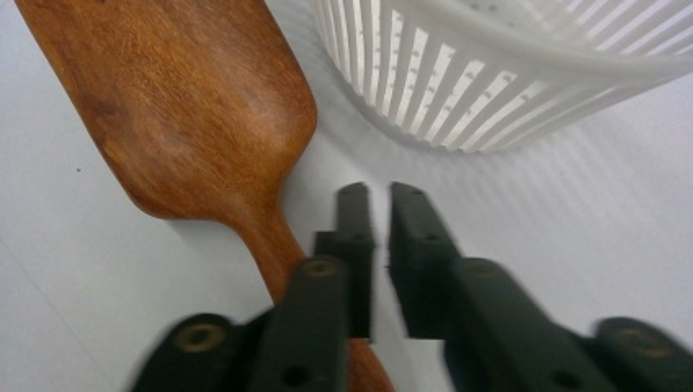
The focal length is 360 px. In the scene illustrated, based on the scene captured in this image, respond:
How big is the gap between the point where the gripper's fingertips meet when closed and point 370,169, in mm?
51

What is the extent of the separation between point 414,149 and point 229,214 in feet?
0.27

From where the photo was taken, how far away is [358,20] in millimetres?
97

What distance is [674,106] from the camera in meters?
0.15

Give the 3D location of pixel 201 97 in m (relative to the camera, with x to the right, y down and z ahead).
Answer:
(-0.051, -0.035, 0.124)

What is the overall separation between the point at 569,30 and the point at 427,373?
0.538ft

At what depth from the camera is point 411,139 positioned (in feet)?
0.52

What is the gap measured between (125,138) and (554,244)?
176 millimetres

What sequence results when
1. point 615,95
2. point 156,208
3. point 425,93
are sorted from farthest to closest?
point 156,208
point 425,93
point 615,95

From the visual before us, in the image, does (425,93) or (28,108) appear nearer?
(425,93)

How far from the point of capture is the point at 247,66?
0.13 meters

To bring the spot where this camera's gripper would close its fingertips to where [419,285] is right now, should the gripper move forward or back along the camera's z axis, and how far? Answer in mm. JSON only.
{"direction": "back", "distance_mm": 37}

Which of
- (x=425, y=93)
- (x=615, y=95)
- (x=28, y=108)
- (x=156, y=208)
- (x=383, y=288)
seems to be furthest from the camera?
(x=28, y=108)

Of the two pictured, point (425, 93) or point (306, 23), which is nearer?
point (425, 93)

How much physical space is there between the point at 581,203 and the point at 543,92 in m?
0.09

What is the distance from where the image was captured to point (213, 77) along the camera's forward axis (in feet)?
0.41

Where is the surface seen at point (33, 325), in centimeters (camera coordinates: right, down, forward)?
(-14.7, 6.1, 16.6)

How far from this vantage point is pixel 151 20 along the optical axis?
0.12 m

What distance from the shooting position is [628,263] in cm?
14.7

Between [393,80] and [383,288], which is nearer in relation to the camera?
[393,80]

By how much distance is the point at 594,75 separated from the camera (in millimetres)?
68

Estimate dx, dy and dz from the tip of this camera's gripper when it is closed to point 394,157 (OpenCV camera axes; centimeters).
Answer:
(1.3, -2.4, 4.7)

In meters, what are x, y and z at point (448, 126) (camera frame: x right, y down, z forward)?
(0.035, -0.023, 0.121)

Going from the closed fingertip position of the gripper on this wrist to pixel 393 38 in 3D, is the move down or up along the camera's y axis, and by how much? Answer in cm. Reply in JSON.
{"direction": "up", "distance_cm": 4.6}

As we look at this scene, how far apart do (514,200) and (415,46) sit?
9.6 centimetres

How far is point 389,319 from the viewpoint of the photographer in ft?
0.50

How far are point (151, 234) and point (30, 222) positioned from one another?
0.06m
